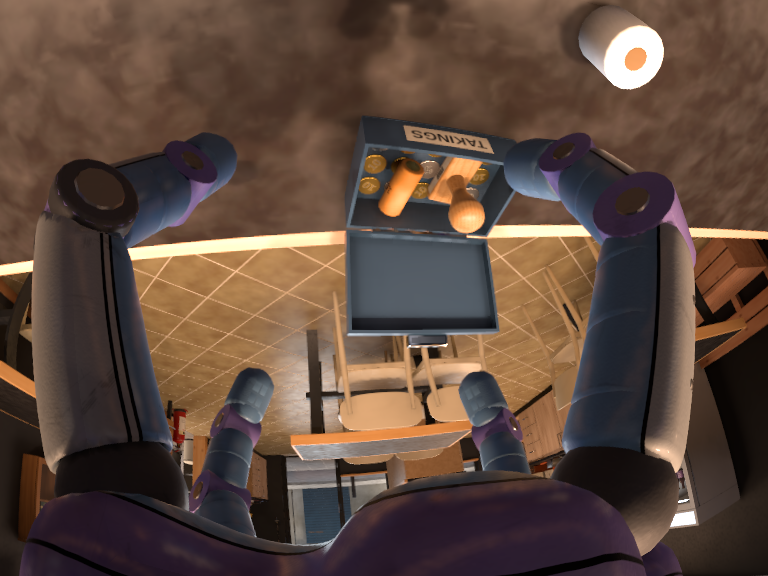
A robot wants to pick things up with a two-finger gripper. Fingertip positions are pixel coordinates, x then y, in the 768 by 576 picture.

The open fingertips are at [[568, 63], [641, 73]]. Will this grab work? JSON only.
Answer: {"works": true}

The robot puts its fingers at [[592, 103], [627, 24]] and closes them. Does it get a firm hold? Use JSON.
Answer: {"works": false, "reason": "finger_hits_object"}

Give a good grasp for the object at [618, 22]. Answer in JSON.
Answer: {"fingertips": [[588, 75], [642, 7]]}

